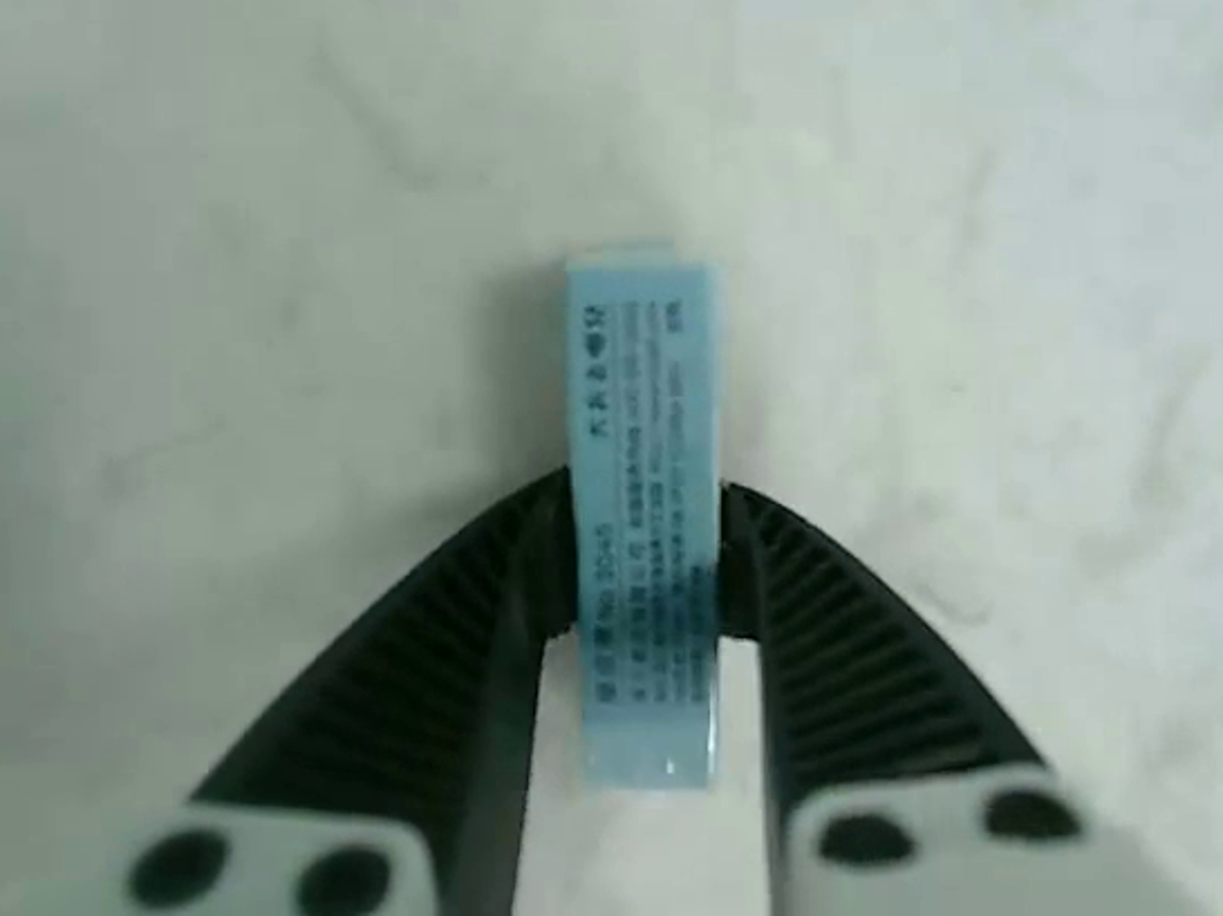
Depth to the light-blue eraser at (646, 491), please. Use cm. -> Approx. 12.2 cm.
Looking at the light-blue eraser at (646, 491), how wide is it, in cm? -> Approx. 1.7 cm.
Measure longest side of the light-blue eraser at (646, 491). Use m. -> Approx. 0.069 m.
